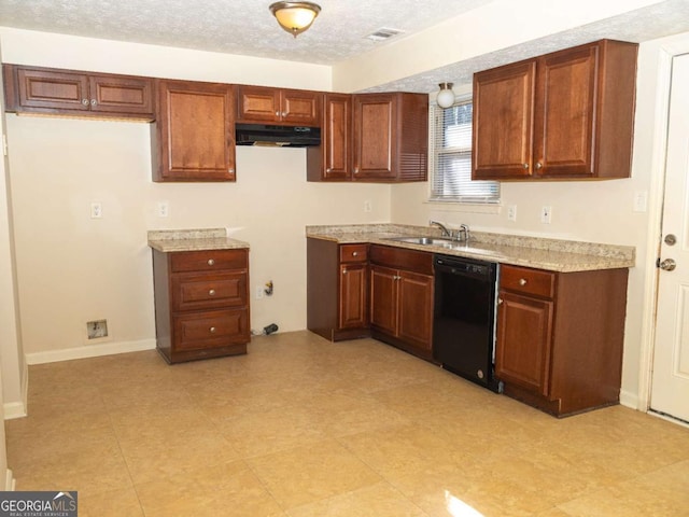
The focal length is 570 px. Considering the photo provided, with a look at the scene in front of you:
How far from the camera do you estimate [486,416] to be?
3.27 metres

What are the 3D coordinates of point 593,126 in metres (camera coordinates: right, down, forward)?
(1.37, -0.73, 3.14)

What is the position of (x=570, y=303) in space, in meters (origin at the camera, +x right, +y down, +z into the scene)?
(1.26, 0.25, 3.18)

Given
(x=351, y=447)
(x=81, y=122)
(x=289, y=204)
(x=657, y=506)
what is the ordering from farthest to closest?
(x=289, y=204) → (x=81, y=122) → (x=351, y=447) → (x=657, y=506)

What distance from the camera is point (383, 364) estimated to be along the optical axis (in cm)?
423

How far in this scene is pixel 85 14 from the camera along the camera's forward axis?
357 centimetres

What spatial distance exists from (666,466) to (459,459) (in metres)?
0.96

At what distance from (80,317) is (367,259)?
2.32 meters

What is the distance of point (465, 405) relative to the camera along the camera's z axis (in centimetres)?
344

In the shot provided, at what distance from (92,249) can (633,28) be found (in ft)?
12.7

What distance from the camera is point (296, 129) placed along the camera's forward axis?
4691 millimetres

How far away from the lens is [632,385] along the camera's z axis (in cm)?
339

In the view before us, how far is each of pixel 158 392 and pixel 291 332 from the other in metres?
1.71

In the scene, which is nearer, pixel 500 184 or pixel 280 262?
pixel 500 184

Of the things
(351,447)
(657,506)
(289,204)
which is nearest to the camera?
(657,506)

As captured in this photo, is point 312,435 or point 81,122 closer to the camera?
point 312,435

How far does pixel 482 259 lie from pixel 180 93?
2.52 metres

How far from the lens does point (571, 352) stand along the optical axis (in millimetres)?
3232

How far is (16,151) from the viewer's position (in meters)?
4.04

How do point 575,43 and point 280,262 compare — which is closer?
point 575,43

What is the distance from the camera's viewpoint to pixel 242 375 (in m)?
4.00

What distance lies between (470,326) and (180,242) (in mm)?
2292

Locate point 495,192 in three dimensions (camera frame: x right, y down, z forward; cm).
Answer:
(117, -51, 439)
